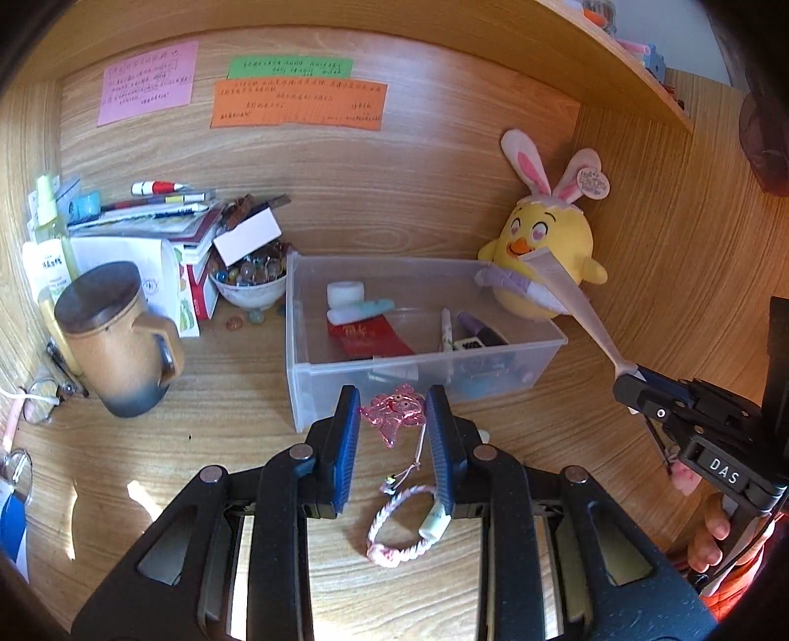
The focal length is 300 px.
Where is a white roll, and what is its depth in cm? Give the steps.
Position in the image: (343, 292)
Opposite edges: (327, 296), (364, 291)
Span in the image = √((364 - 327)² + (296 - 291)²) = 37 px
Physical span ≈ 3.8 cm
Depth = focal length × physical span / span in the image = 300 × 3.8 / 37 = 30.8 cm
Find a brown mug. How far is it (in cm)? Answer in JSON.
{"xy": [135, 373], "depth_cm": 17.4}
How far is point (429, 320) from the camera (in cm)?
37.7
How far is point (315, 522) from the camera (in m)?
0.171
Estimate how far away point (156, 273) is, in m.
0.199
